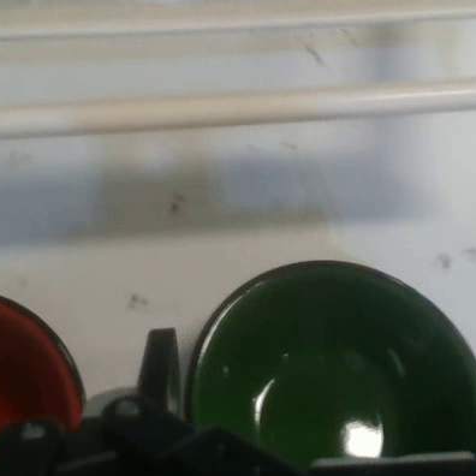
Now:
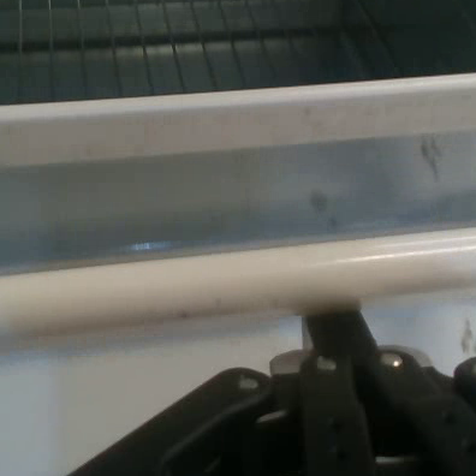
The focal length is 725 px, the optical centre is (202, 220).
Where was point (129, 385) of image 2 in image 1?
out of view
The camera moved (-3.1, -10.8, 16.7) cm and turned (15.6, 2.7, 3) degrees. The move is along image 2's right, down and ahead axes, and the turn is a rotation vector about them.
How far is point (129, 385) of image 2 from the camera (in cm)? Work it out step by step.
Same point in image 1: out of view, so can't triangulate
Depth ≈ 42.2 cm
